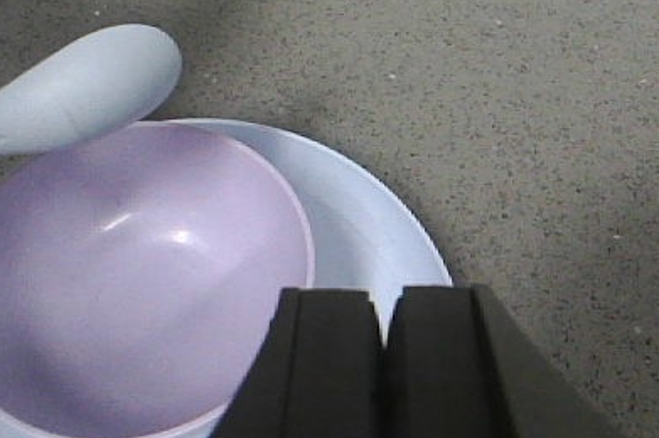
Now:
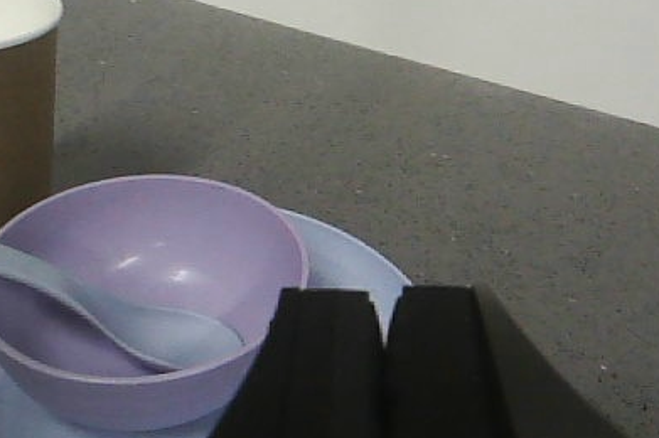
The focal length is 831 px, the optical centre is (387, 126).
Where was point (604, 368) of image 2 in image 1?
[638, 331]
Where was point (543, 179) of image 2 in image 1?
[609, 56]
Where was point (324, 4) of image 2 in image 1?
out of view
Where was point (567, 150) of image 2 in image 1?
[643, 11]
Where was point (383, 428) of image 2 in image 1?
on the gripper
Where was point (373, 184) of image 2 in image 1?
[410, 65]
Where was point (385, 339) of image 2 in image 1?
on the gripper
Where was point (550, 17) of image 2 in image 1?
out of view
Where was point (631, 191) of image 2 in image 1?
out of view
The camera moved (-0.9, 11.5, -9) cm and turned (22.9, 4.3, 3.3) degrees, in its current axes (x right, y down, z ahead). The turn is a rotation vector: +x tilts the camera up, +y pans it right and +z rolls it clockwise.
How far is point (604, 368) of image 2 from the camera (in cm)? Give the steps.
In image 1: (638, 331)
Lens distortion: small
Corrected for the turn = (638, 331) rotated by (-22.9, -4.3, -3.3) degrees = (638, 719)
Shift in y = 719 − 368 = 351 px
Pixels from centre = 719 − 126 = 593 px
Depth = (focal length × move down − pixels from centre × move ahead) ÷ shift = (831 × 11.5 − 593 × (-9)) ÷ 351 = (9556.5 − (-5337)) ÷ 351 = 14893.5 ÷ 351 = 42.4 cm
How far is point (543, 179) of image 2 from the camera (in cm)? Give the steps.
In image 1: (609, 56)
Lens distortion: small
Corrected for the turn = (609, 56) rotated by (-22.9, -4.3, -3.3) degrees = (556, 384)
Shift in y = 384 − 179 = 205 px
Pixels from centre = 384 − 126 = 258 px
Depth = (focal length × move down − pixels from centre × move ahead) ÷ shift = (831 × 11.5 − 258 × (-9)) ÷ 205 = (9556.5 − (-2322)) ÷ 205 = 11878.5 ÷ 205 = 57.9 cm
